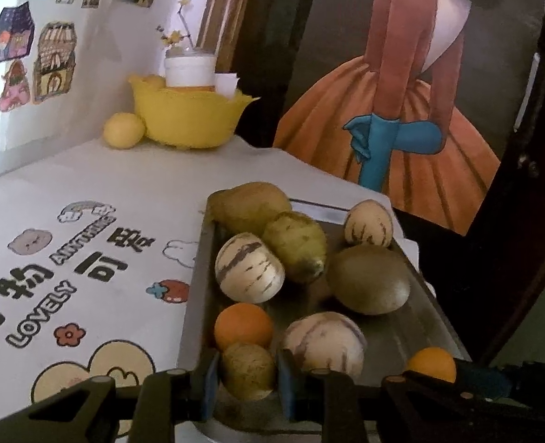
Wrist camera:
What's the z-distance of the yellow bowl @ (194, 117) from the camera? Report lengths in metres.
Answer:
0.490 metres
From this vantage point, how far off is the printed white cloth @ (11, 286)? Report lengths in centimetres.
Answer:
18.0 centimetres
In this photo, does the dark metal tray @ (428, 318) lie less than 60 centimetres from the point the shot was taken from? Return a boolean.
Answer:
True
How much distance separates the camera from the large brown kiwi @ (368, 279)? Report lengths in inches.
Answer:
9.6 inches
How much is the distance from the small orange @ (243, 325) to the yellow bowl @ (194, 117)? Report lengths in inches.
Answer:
15.2 inches
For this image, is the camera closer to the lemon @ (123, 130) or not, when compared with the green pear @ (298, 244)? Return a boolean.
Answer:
False
